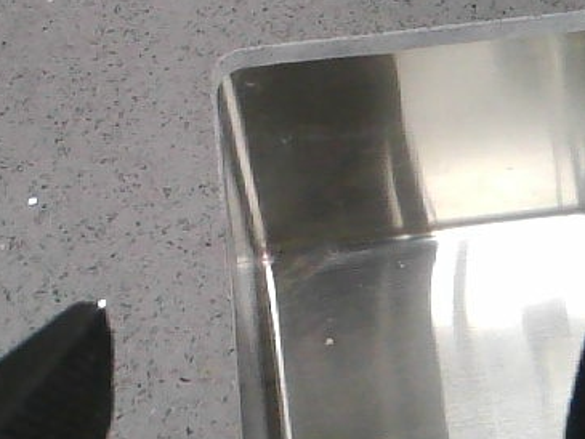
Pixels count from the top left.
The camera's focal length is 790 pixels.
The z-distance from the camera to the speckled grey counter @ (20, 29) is 405mm.
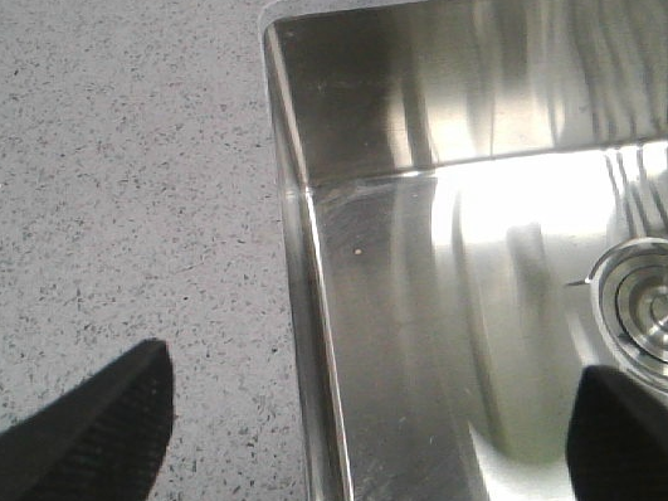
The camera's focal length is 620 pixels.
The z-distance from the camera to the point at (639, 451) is 88mm.
